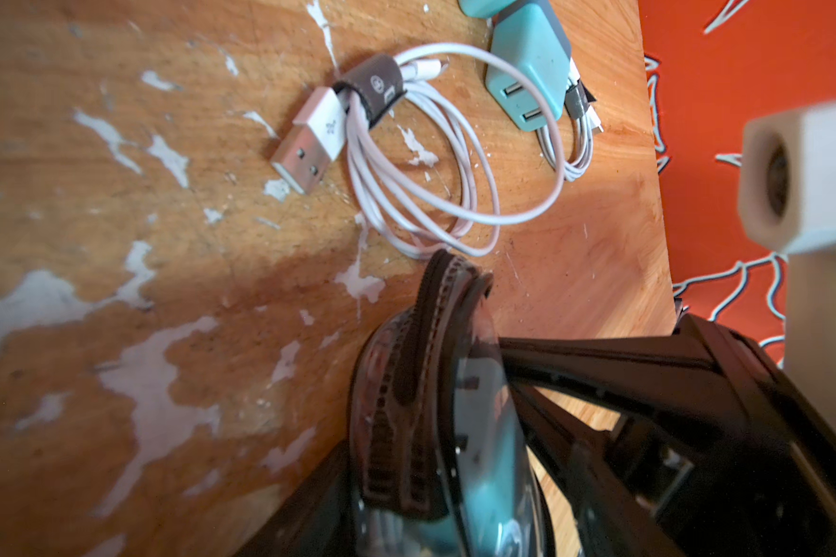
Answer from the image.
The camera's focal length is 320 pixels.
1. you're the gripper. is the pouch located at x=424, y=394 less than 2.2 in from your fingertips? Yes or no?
Yes.
